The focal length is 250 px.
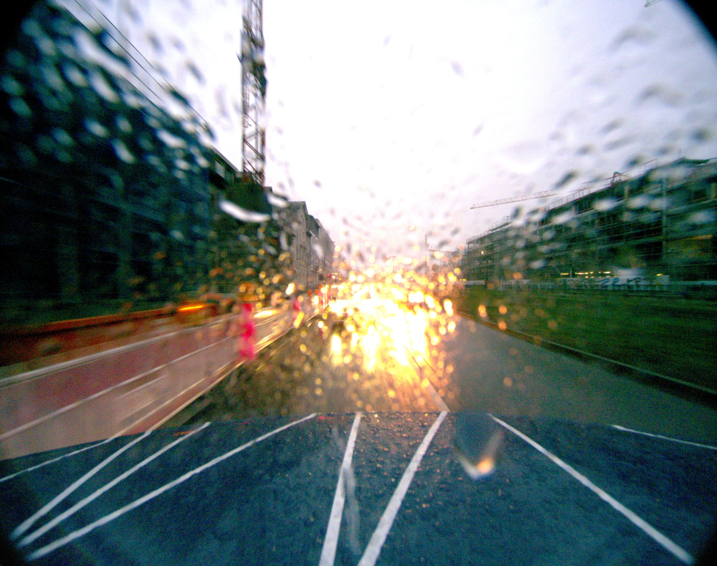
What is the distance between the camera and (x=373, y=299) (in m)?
11.7

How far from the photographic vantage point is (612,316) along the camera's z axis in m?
11.8

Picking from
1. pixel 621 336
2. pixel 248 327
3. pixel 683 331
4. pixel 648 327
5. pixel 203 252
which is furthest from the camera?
pixel 203 252

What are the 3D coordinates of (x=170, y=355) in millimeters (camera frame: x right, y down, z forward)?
(-2146, 795, 2858)

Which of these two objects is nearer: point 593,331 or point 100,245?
point 593,331

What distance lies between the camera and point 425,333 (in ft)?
26.6

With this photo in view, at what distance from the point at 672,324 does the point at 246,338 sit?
1551 cm

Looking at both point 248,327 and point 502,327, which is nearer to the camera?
point 248,327

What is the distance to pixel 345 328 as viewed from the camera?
9.33 metres

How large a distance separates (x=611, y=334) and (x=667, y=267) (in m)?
50.6

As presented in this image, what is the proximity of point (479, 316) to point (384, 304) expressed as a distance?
8901mm

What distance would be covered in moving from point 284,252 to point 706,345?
41.8 ft

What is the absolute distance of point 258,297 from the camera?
10024 millimetres

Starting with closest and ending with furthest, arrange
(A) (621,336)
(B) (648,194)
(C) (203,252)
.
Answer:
(A) (621,336) < (C) (203,252) < (B) (648,194)

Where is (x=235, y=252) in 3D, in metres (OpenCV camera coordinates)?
(-4.79, -1.27, 9.68)

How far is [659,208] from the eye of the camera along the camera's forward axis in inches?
1538

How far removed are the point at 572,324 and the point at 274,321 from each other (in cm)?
1021

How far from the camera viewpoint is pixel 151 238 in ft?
38.1

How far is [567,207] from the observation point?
5849 centimetres

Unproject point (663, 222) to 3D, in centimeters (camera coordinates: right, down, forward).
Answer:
(4640, -971, 3846)

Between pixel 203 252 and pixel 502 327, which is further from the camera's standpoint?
pixel 203 252

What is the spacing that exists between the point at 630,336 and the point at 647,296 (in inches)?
1049

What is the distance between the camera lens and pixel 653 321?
10543 mm
